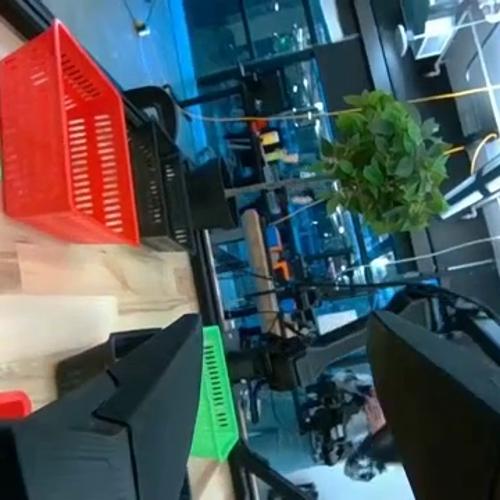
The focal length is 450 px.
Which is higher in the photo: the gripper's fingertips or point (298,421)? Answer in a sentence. In the photo, the gripper's fingertips appear higher than point (298,421).
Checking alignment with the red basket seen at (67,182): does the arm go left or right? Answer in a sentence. It's left for the red basket seen at (67,182).
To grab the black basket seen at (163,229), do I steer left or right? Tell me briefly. Left.
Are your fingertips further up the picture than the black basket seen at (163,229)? No.
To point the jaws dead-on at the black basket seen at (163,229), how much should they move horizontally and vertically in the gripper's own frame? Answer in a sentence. Shift 104 mm left and 96 mm down.
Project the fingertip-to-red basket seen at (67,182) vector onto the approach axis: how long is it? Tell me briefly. Around 197 mm forward.
